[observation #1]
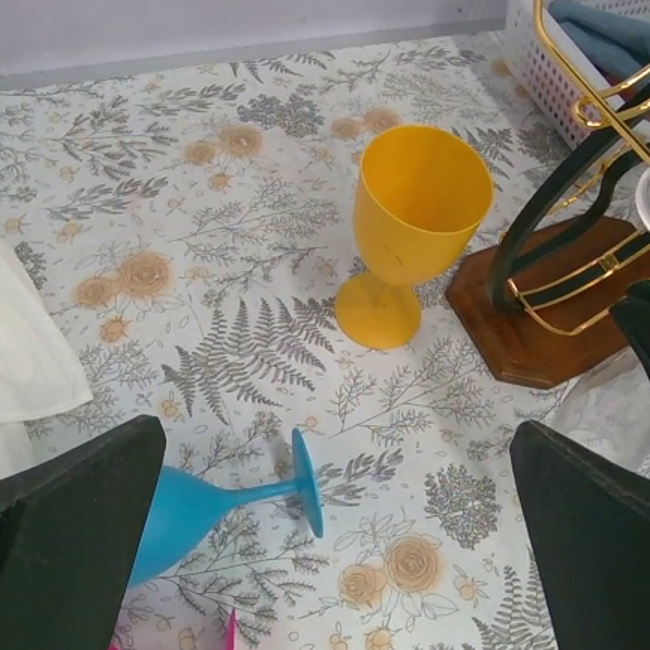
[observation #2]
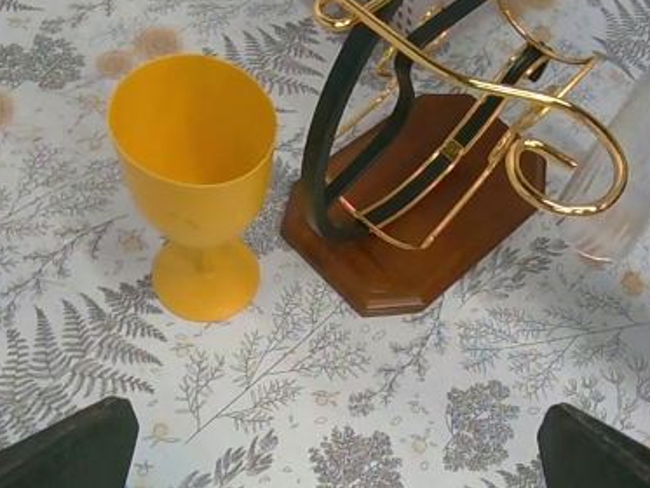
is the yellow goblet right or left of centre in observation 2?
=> Left.
